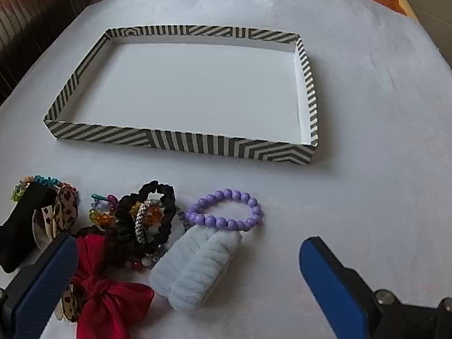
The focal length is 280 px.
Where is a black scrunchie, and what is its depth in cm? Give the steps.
Location: (125, 228)
Edge pixels: (115, 211), (171, 227)
Apparent size = sqrt((171 - 115)**2 + (227 - 211)**2) = 58 px
Physical size ~ 5.3 cm
Distance from the camera = focal length * physical size / apparent size = 280 * 5.3 / 58 = 25.6 cm
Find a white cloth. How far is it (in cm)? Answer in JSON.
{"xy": [398, 188], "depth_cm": 25.3}
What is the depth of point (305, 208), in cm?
25.7
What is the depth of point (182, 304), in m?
0.190
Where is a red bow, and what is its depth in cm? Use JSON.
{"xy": [117, 305], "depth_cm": 20.4}
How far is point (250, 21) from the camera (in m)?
0.427
